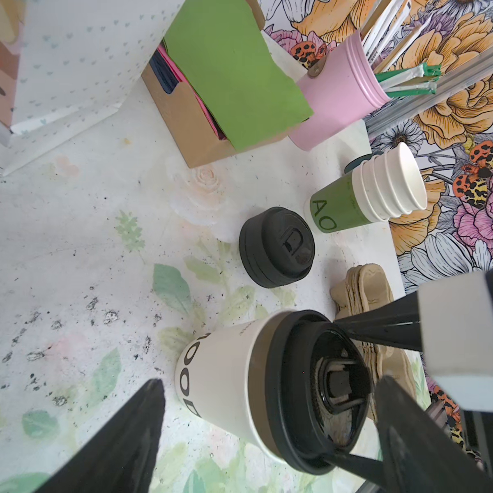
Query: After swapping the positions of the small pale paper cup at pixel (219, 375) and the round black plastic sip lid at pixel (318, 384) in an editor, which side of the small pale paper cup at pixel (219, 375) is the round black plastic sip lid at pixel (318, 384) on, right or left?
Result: left
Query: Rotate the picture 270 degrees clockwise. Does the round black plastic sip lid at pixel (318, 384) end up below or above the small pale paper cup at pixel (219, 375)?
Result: above
